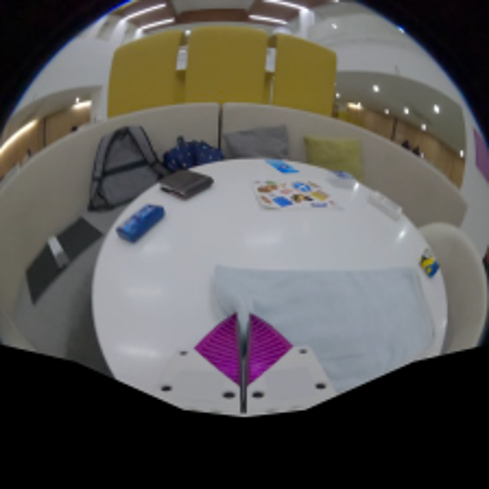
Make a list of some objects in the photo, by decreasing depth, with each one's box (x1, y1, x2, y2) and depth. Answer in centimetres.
gray cushion: [225, 124, 288, 159], 104.9 cm
yellow green cushion: [303, 135, 362, 181], 104.4 cm
gray backpack: [87, 127, 168, 210], 81.2 cm
blue snack packet: [266, 159, 299, 172], 61.1 cm
sticker sheet: [253, 179, 341, 210], 44.9 cm
dark brown wallet: [159, 170, 214, 199], 42.6 cm
blue snack packet: [116, 205, 164, 242], 31.2 cm
light blue towel: [216, 266, 434, 393], 19.2 cm

